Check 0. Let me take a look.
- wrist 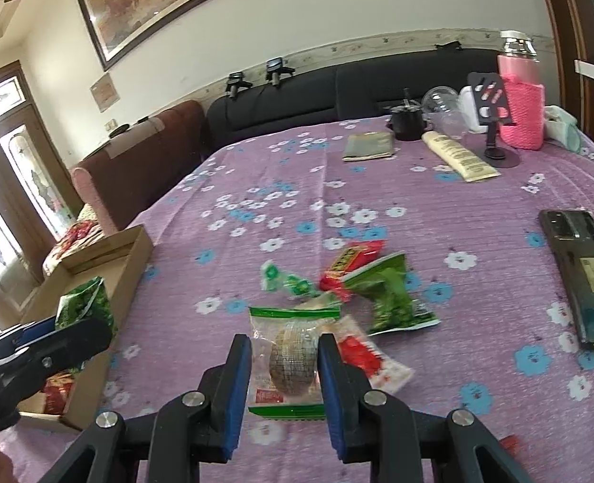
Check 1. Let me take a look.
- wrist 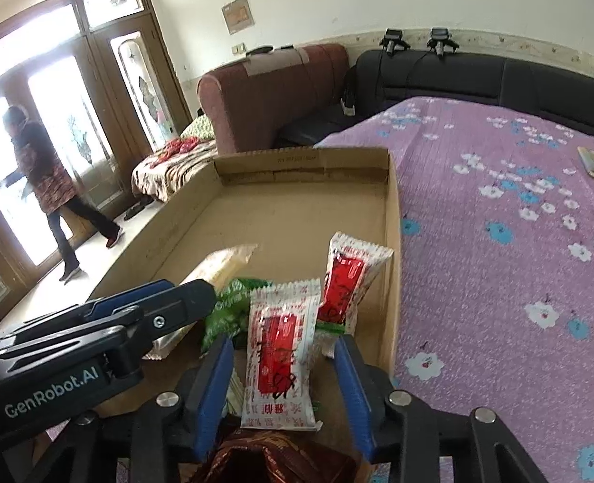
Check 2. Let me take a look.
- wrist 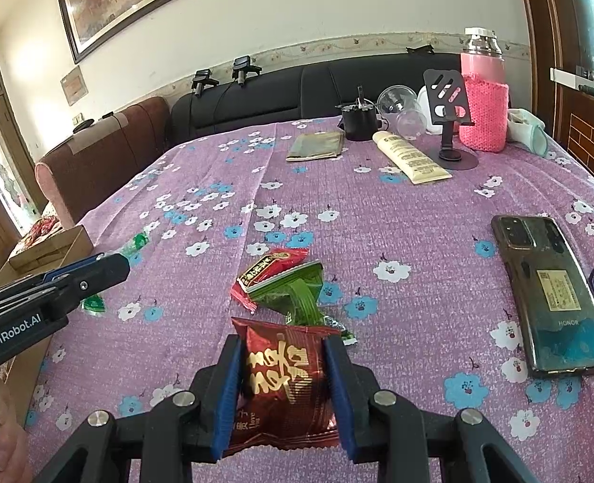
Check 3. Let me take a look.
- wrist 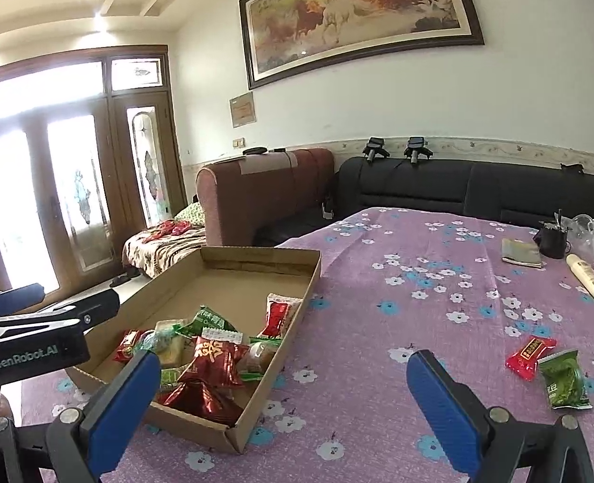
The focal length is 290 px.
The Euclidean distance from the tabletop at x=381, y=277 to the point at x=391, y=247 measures 13.2cm.
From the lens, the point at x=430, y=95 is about 149.0cm away.
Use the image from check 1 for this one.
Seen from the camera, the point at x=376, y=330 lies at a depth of 16.2cm.
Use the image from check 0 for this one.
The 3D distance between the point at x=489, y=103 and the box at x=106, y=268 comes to 62.2cm.
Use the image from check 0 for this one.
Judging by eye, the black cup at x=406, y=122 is 44.5cm from the camera.
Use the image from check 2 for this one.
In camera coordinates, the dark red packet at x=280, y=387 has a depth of 9.2cm.
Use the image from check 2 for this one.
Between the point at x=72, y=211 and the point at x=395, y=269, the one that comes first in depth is the point at x=395, y=269.
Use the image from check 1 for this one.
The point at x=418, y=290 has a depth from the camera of 18.1cm.
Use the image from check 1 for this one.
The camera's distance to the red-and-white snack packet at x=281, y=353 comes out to 12.3cm.
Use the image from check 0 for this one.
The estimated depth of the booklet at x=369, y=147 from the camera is 46.0cm.
